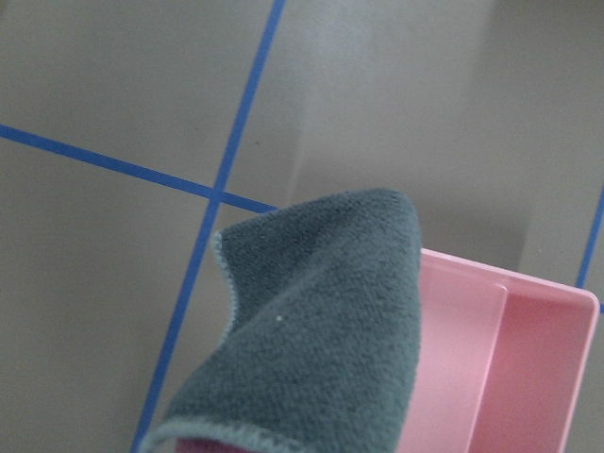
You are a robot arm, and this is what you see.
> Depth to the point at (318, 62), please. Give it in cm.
The point at (318, 62) lies at roughly 41.2 centimetres from the camera.
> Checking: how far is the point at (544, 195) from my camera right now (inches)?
Measured from the camera, the point at (544, 195) is 18.5 inches away.
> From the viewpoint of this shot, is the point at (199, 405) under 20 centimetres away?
Yes.
